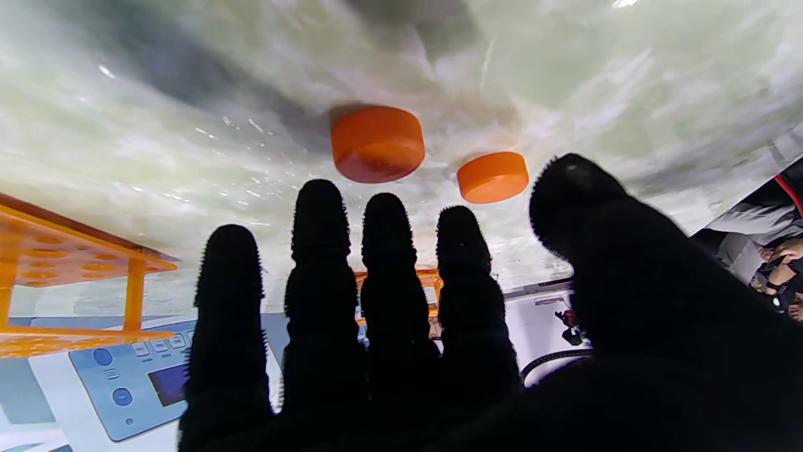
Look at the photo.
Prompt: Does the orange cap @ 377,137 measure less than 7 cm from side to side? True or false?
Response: True

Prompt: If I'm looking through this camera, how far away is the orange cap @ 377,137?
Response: From the lens, the orange cap @ 377,137 is about 0.114 m away.

